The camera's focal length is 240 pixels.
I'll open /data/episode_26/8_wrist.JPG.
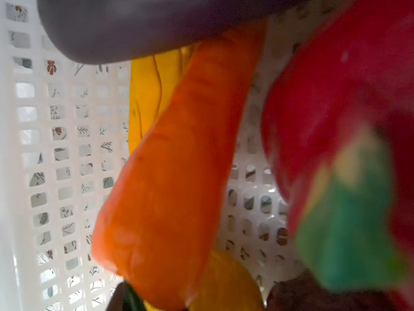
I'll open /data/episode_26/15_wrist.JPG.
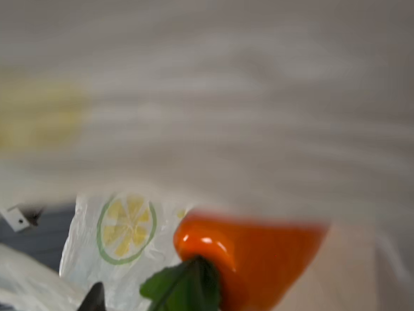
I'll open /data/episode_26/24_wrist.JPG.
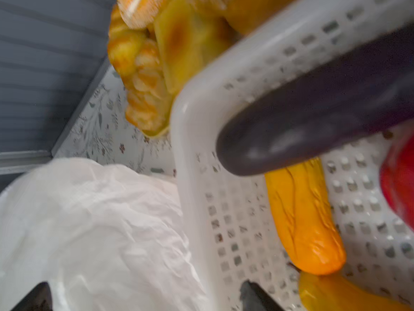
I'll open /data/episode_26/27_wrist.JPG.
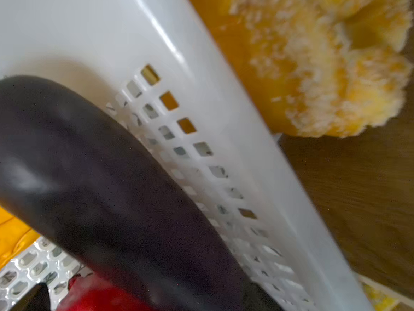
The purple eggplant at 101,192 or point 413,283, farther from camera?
Point 413,283
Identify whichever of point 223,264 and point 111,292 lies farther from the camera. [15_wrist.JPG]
Point 111,292
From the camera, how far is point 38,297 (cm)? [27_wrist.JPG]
7.2 cm
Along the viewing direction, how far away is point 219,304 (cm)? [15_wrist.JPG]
8.3 cm
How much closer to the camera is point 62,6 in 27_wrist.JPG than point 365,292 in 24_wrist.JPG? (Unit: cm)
13.1 cm
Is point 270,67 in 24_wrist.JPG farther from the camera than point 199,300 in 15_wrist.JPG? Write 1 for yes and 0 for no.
1
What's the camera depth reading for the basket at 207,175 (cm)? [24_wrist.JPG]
20.5 cm
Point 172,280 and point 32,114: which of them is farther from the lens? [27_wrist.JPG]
Point 172,280
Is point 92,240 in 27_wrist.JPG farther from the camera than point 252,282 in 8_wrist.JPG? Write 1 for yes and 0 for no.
0
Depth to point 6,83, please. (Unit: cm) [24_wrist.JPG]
39.3 cm
